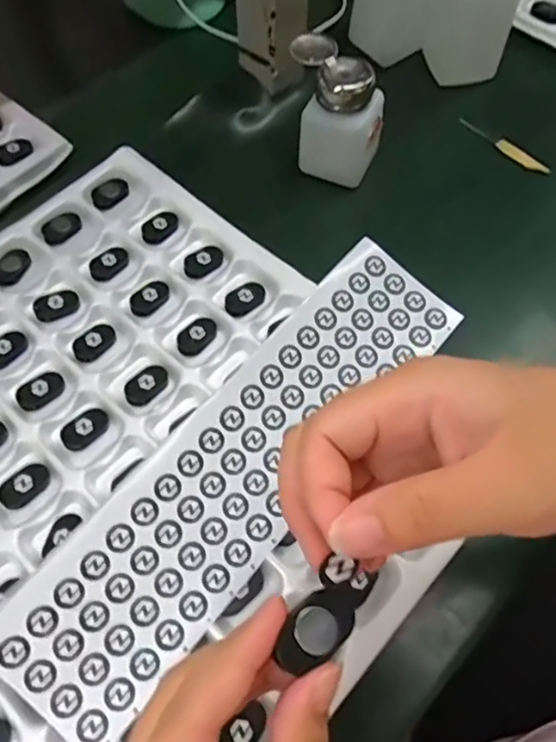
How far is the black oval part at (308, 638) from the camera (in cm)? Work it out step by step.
Edge pixels: (349, 595), (278, 666)
Physical size ~ 3.2 cm
Size in pixels = sqrt((349 - 278)**2 + (666 - 595)**2) = 100 px
Focal length ~ 570 px
Distance from the camera = focal length * physical size / size in pixels = 570 * 3.2 / 100 = 18.2 cm
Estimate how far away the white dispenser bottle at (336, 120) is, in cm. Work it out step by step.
Edge pixels: (328, 35), (339, 186)
Physical size ~ 11.0 cm
Size in pixels = sqrt((339 - 328)**2 + (186 - 35)**2) = 151 px
Distance from the camera = focal length * physical size / size in pixels = 570 * 11.0 / 151 = 41.5 cm
